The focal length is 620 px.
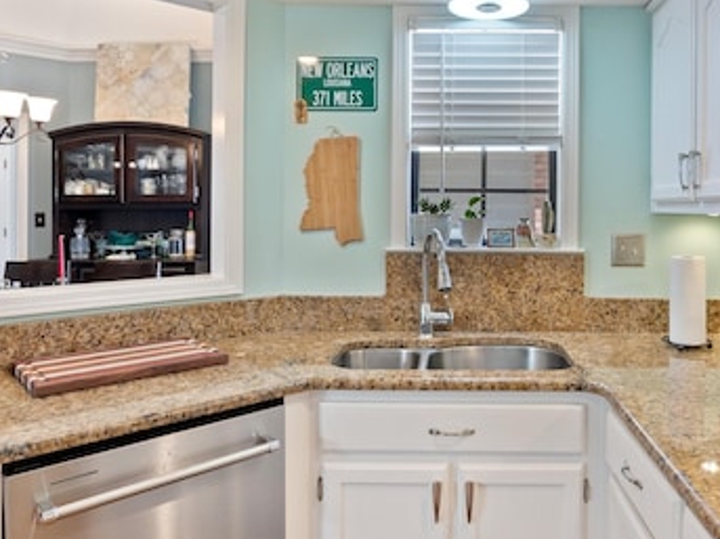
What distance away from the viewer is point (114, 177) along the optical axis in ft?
16.0

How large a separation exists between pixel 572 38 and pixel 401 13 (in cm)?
64

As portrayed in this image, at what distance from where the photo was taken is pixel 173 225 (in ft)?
16.6

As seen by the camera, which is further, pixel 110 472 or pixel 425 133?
pixel 425 133

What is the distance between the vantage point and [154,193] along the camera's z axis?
4.86 metres

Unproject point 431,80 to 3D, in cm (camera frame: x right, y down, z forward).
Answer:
(27, -72, 228)

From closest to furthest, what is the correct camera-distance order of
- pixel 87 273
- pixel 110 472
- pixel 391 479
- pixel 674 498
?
pixel 674 498, pixel 110 472, pixel 391 479, pixel 87 273

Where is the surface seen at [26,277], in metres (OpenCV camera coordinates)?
(-1.76, 0.02, 3.69)

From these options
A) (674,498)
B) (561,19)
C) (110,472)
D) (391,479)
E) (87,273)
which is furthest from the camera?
(87,273)

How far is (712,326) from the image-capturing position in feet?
6.77

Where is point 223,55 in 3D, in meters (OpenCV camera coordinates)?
(-0.47, -0.77, 2.25)

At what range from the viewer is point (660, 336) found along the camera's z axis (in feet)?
6.84

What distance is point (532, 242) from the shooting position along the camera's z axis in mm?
2239

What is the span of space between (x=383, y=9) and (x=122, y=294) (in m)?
1.34

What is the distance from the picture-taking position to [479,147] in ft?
7.61

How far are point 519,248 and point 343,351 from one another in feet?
2.36

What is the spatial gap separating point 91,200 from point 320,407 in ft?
12.4

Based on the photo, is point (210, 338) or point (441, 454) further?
point (210, 338)

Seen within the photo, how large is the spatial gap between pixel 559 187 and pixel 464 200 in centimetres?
36

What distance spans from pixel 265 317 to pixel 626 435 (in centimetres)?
136

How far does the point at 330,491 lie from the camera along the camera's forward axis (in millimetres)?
1812

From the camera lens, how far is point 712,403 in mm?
1363

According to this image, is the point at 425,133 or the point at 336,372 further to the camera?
the point at 425,133
